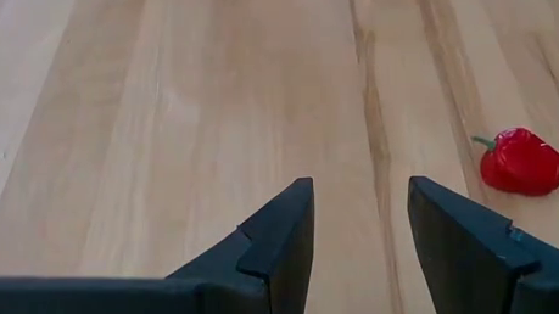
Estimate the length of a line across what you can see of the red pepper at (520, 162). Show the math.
Actual span: about 3.3 cm
Opposite edges: (513, 129), (528, 194)
Apparent span = sqrt((528 - 513)^2 + (194 - 129)^2) = 67 px
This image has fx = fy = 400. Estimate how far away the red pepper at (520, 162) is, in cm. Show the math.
Depth = focal length * actual span / apparent span = 400 * 3.3 / 67 = 19.7 cm
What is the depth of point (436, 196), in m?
0.091
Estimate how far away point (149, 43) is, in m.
0.247
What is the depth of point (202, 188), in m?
0.197
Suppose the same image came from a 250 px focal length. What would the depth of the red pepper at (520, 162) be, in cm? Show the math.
Depth = focal length * actual span / apparent span = 250 * 3.3 / 67 = 12.3 cm
